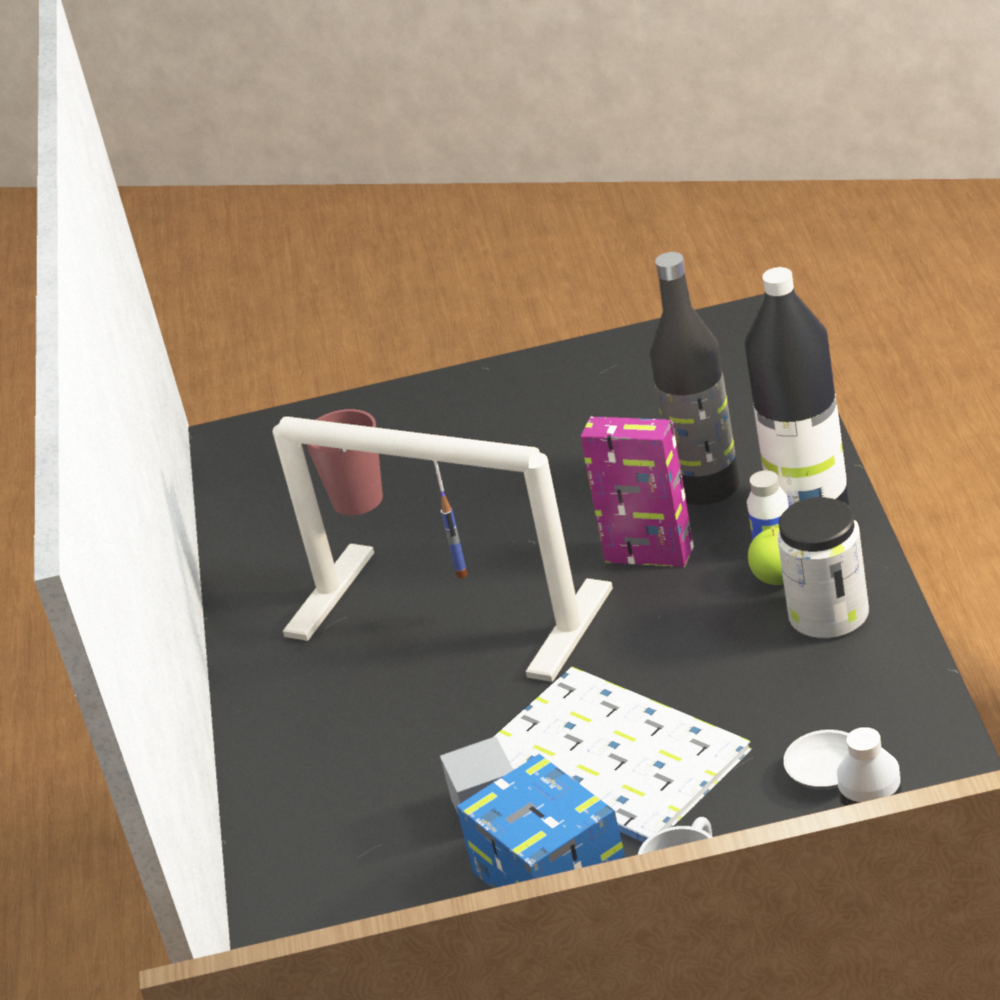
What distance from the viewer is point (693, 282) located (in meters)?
5.01

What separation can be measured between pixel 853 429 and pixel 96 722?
2.62m

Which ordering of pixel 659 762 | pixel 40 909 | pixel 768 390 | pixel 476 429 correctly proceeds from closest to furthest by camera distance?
pixel 659 762 < pixel 768 390 < pixel 476 429 < pixel 40 909

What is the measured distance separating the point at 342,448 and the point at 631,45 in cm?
258.1

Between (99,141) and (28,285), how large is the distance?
8.233 feet

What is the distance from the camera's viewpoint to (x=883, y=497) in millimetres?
4356

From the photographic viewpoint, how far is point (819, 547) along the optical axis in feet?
8.71

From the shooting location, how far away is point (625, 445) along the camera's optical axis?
109.78 inches

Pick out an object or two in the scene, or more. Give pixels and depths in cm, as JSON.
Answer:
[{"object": "cup", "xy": [349, 468], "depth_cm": 280.7}, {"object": "bottle", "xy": [692, 390], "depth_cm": 286.3}]

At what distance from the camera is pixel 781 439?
2.80 m

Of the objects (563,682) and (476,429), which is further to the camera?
(476,429)

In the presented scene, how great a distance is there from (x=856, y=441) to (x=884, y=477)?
12.1 cm

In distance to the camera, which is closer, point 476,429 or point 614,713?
point 614,713

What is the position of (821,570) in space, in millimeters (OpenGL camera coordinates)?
(327, -72, -2667)

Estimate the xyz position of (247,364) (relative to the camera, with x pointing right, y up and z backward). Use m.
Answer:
(-0.487, 0.261, -5.061)

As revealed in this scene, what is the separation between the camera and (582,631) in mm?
2799

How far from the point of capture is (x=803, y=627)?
8.936ft

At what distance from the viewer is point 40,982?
3.78 meters
